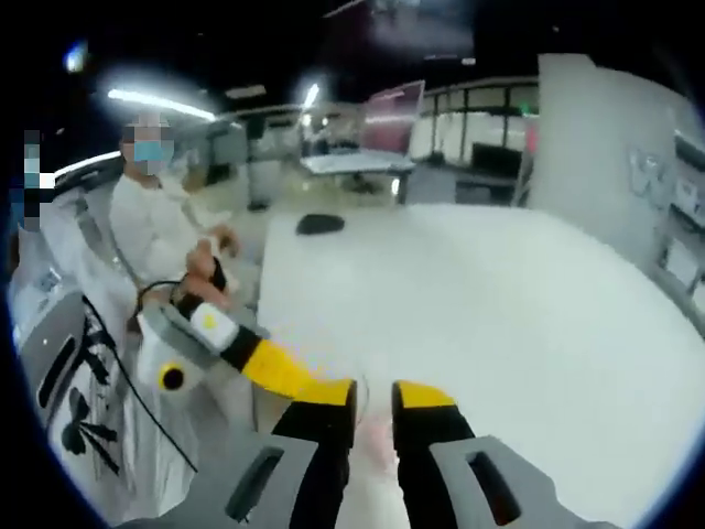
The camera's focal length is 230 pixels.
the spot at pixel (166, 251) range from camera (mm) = 438
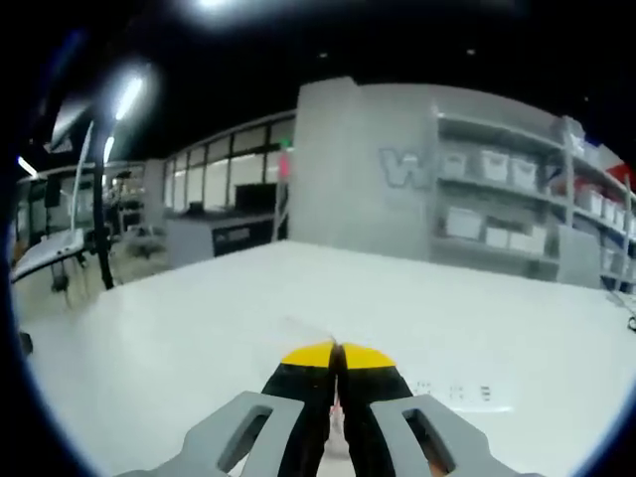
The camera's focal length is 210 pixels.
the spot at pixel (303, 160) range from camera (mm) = 2748
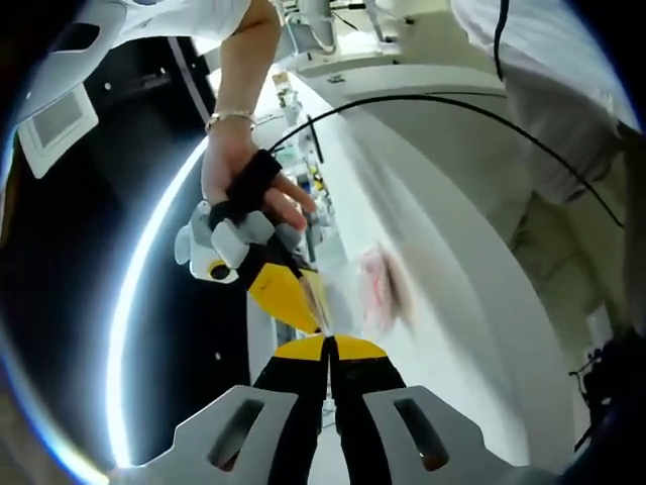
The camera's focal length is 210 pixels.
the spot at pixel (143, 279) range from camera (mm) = 1940
